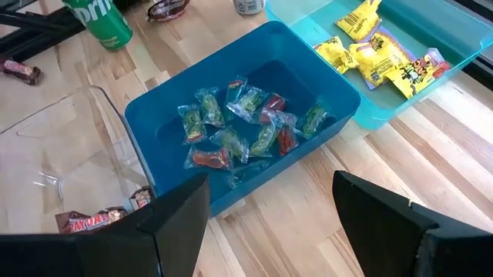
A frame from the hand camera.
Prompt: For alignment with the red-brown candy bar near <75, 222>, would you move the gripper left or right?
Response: left

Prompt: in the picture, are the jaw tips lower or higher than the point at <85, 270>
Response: Higher.

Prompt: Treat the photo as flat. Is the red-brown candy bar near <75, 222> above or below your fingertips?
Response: Below.

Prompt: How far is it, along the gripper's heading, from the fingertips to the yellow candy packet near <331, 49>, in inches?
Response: 12.4

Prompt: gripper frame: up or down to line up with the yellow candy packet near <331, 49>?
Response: up

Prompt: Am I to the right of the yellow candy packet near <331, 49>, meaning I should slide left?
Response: Nope.

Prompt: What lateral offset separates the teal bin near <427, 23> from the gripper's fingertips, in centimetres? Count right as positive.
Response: 25.1

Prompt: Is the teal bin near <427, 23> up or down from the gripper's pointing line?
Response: up

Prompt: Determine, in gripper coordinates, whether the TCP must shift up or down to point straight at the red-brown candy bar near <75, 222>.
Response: down

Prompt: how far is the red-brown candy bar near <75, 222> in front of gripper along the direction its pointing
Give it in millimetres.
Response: 159

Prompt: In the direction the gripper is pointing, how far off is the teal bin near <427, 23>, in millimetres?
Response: 310

